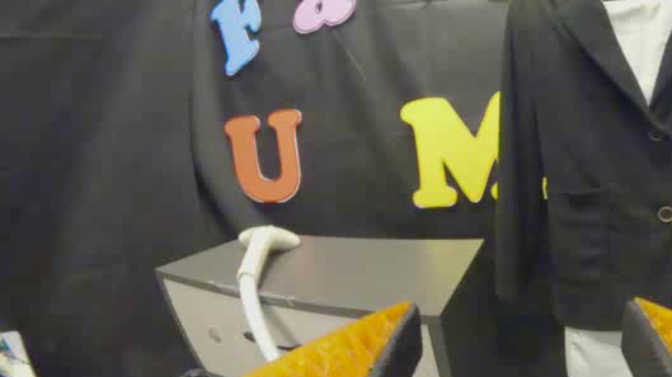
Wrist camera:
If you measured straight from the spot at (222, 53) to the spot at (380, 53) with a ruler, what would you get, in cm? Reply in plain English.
The Euclidean distance from the spot at (222, 53) to the spot at (380, 53) measures 61.2cm.

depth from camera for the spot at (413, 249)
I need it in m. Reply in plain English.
From the viewpoint of this photo, the spot at (413, 249) is 0.682m away.

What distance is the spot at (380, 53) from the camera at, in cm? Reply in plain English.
Looking through the camera, the spot at (380, 53) is about 100.9cm away.

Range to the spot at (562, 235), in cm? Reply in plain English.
The spot at (562, 235) has a depth from the camera of 49.7cm.

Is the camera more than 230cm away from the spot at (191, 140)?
No.

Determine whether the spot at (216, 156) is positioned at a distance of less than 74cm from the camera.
No.

